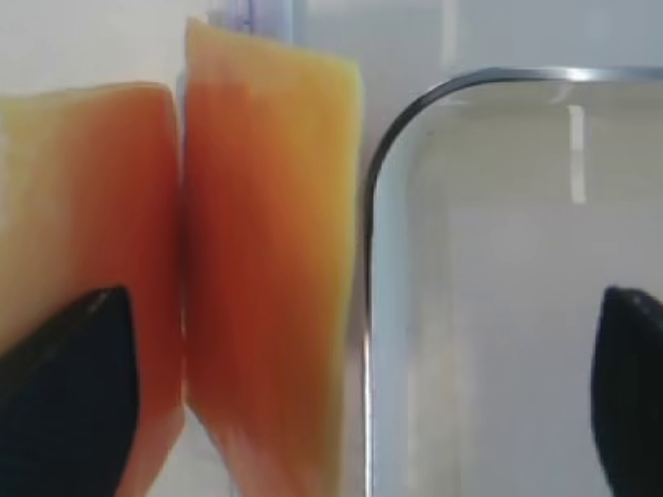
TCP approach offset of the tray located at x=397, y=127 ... 76mm
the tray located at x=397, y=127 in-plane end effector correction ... 9mm right, 2mm up
